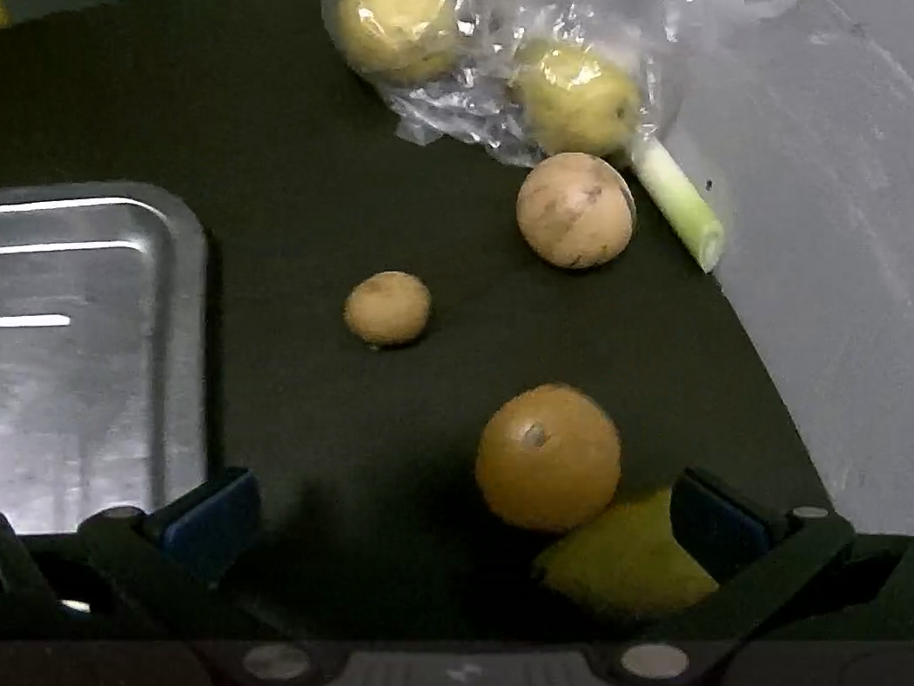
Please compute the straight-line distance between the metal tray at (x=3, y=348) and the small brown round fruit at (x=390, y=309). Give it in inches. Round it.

6 inches

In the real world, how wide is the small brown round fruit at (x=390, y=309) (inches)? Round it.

1 inch

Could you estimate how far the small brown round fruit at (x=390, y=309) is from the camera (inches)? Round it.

9 inches

